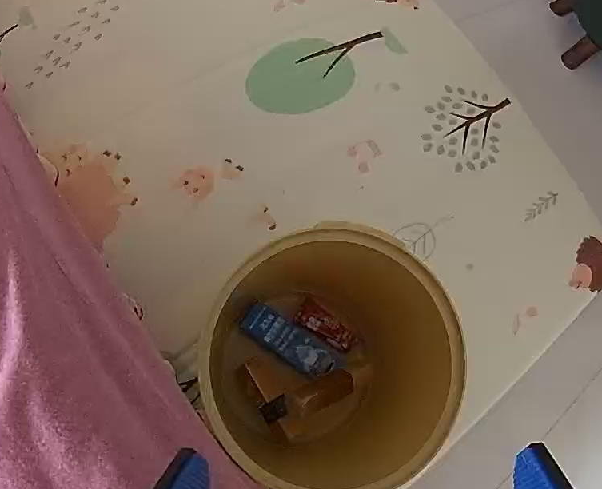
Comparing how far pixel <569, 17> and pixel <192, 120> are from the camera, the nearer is pixel <192, 120>.
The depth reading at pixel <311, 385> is 67.5 centimetres.
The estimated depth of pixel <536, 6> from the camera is 110.4 centimetres.
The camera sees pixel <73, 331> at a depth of 24.4 centimetres.
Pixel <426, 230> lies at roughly 84.3 centimetres from the camera.
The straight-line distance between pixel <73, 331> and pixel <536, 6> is 132.9 centimetres.
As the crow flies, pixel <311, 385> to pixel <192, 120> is 47.7 centimetres.
